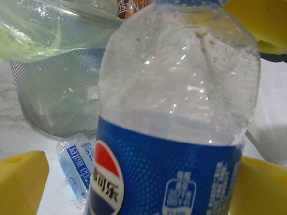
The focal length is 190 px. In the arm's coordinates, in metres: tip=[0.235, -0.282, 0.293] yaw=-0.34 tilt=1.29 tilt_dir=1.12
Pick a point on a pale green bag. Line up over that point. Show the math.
Pale green bag: at (21, 31)
Spot straight below the gripper: (133, 162)
Offset right in the image ~ -0.109 m
Offset up in the image ~ 0.142 m
Image right, in the arm's axes = (cos(yaw), sin(yaw)) = (cos(-0.34), sin(-0.34)) = (0.943, -0.333)
Image up, in the arm's axes = (-sin(yaw), cos(yaw)) = (0.333, 0.943)
Move = offset right * image right + offset up * image up = -0.109 * (0.943, -0.333) + 0.142 * (0.333, 0.943) = (-0.056, 0.170) m
Target = tip + move = (0.235, -0.282) + (-0.056, 0.170) = (0.179, -0.112) m
Distance to move = sqrt((-0.056)**2 + 0.170**2) = 0.179 m
Lined up to begin with (within 0.02 m)? 0.179 >= 0.02, so no
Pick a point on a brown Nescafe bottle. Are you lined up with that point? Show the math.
Brown Nescafe bottle: at (129, 2)
Spot straight below the gripper: (133, 162)
Offset right in the image ~ 0.000 m
Offset up in the image ~ 0.276 m
Image right, in the arm's axes = (cos(yaw), sin(yaw)) = (cos(-0.34), sin(-0.34)) = (0.943, -0.333)
Image up, in the arm's axes = (-sin(yaw), cos(yaw)) = (0.333, 0.943)
Move = offset right * image right + offset up * image up = 0.000 * (0.943, -0.333) + 0.276 * (0.333, 0.943) = (0.092, 0.260) m
Target = tip + move = (0.235, -0.282) + (0.092, 0.260) = (0.327, -0.022) m
Distance to move = sqrt(0.092**2 + 0.260**2) = 0.276 m
Lined up (within 0.02 m)? 0.276 >= 0.02, so no
